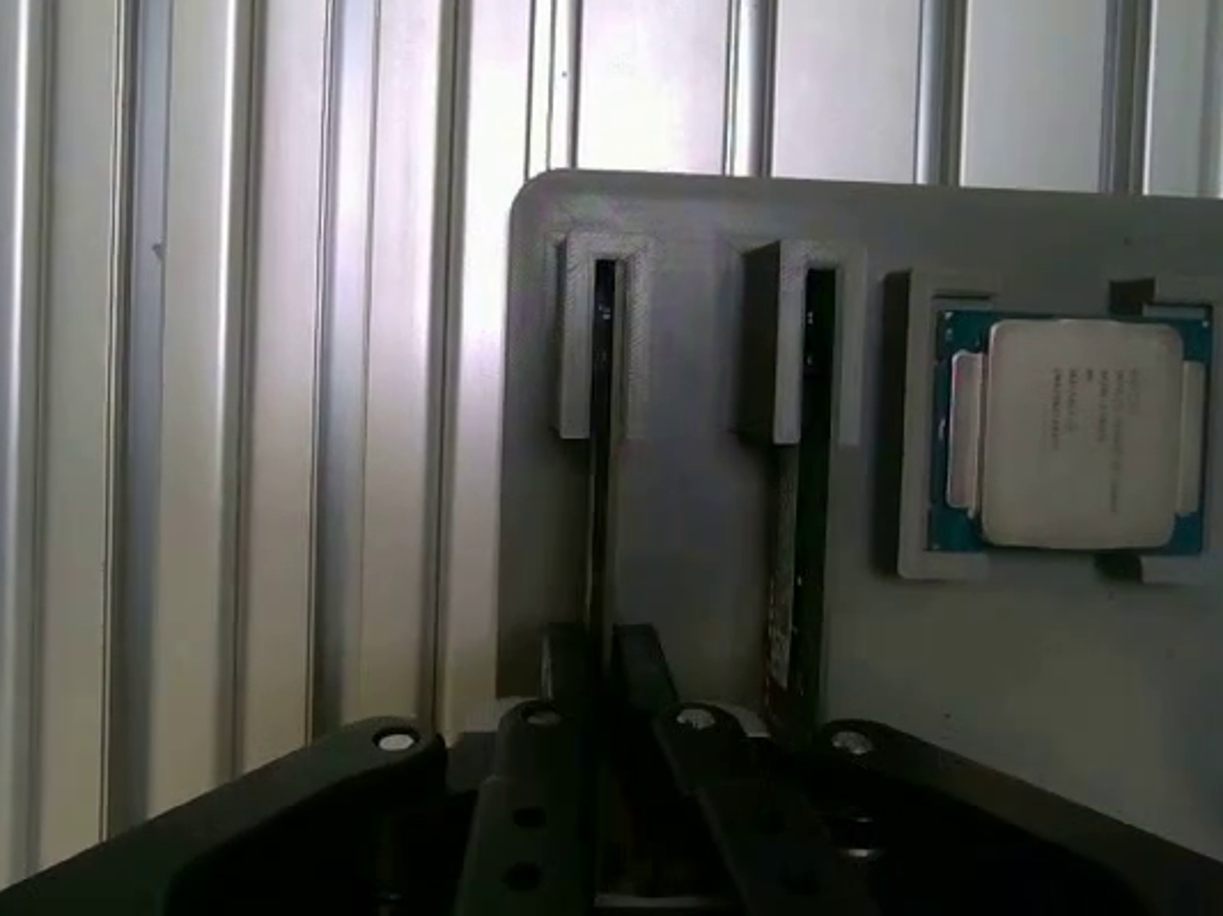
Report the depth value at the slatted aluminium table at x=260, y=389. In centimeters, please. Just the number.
17.9
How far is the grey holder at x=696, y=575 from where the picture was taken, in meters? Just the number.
0.174
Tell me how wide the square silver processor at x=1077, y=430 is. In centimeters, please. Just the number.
3.9
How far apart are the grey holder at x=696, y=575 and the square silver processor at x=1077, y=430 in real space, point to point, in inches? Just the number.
2.9
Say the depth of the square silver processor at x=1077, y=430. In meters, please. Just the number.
0.163
